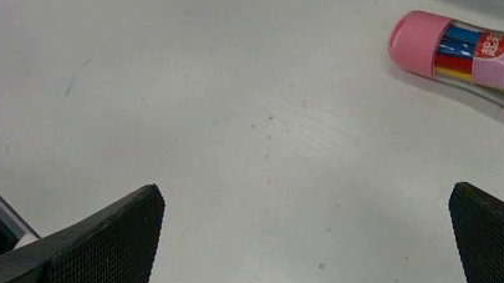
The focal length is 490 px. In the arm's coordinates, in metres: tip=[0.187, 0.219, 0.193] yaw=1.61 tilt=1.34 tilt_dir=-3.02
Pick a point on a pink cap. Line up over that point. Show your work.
Pink cap: pixel (416, 36)
Spot straight below the gripper: (413, 274)
Error right in the picture ≈ 0.022 m
Error up in the picture ≈ 0.146 m
Picture right, in the arm's axes = (cos(yaw), sin(yaw)) = (cos(1.61), sin(1.61)) = (-0.039, 0.999)
Picture up, in the arm's axes = (-sin(yaw), cos(yaw)) = (-0.999, -0.039)
Move = error right × picture right + error up × picture up = 0.022 × (-0.039, 0.999) + 0.146 × (-0.999, -0.039) = (-0.147, 0.016) m
New position = tip + move = (0.187, 0.219) + (-0.147, 0.016) = (0.040, 0.235) m
Length of the move = √((-0.147)² + 0.016²) = 0.148 m
Already lined up (within 0.02 m)? 0.148 ≥ 0.02, so no
